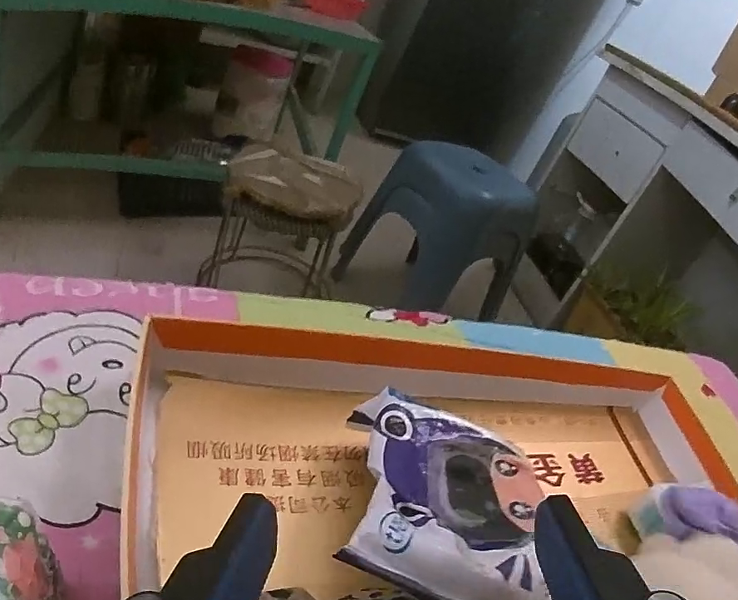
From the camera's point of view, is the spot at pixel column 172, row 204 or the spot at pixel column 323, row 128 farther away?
The spot at pixel column 323, row 128.
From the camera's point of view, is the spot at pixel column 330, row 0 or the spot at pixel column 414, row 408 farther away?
The spot at pixel column 330, row 0.
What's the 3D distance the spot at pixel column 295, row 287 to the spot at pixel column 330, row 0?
27.9 inches.
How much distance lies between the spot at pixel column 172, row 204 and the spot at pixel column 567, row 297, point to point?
39.5 inches.
